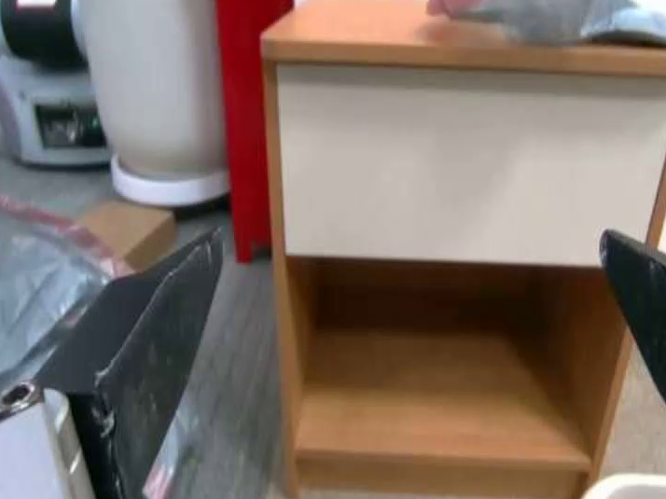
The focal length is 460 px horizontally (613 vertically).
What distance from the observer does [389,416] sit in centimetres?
61.2

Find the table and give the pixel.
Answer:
(350, 27)

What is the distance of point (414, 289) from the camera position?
32.38 inches

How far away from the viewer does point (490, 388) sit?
0.642m

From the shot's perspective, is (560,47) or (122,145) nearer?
(560,47)

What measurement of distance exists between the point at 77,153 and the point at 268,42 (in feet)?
3.997

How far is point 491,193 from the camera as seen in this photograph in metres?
0.429

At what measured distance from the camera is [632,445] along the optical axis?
639mm

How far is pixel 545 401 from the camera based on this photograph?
0.620 metres

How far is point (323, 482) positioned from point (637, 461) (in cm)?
44.7

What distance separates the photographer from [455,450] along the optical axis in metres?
0.568

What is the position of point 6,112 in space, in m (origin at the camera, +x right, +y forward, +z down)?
(-0.948, 1.392, -0.301)

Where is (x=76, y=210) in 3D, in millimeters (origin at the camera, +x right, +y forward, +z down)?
(-673, 1253, -78)

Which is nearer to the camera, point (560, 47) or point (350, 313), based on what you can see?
point (560, 47)

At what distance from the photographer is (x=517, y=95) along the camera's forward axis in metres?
0.390

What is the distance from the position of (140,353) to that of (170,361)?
0.012 m

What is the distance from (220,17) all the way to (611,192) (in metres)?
0.707

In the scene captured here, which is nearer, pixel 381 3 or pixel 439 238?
pixel 439 238
